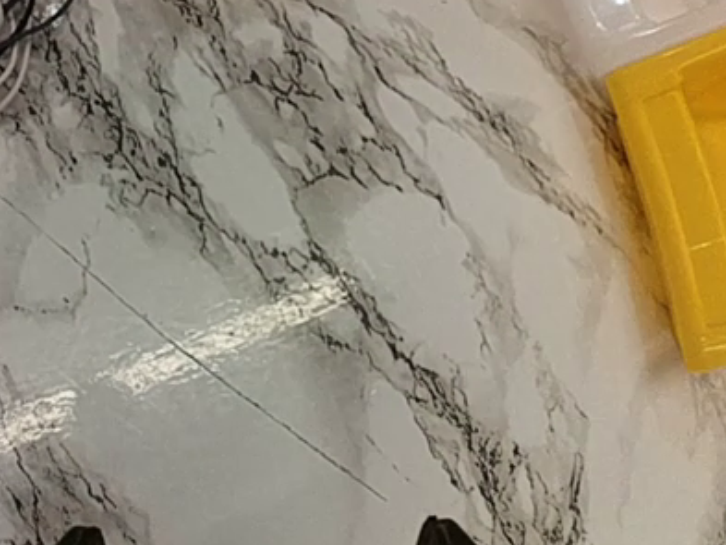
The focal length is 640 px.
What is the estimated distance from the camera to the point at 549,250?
237mm

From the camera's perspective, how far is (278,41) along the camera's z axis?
0.695 feet

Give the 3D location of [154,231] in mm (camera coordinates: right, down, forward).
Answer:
(-61, -12, 181)

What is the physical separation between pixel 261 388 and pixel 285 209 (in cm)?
5.6

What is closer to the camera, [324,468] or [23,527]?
[23,527]

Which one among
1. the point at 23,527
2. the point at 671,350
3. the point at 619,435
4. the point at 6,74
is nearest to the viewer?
the point at 23,527

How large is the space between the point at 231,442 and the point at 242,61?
124 millimetres

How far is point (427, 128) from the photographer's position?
0.746ft

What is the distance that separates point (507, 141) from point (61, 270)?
6.60 inches

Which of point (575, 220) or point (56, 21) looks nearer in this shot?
point (56, 21)

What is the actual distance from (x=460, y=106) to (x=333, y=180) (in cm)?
6.4

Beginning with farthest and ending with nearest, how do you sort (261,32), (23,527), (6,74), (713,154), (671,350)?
1. (713,154)
2. (671,350)
3. (261,32)
4. (6,74)
5. (23,527)

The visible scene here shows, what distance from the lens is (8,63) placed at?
6.79 inches

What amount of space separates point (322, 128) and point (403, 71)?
4.4 cm

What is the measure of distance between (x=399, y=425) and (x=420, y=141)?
3.89 inches

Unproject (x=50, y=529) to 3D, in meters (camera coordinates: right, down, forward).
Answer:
(-0.083, 0.072, 0.151)

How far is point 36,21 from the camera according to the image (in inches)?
6.99

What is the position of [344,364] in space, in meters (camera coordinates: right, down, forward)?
(-0.005, 0.028, 0.195)

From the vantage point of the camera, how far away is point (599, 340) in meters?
0.237

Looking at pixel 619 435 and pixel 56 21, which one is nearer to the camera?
pixel 56 21

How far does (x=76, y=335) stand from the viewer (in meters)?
0.165

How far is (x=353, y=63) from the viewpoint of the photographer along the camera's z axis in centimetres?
22.2

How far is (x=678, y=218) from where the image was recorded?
0.223 meters
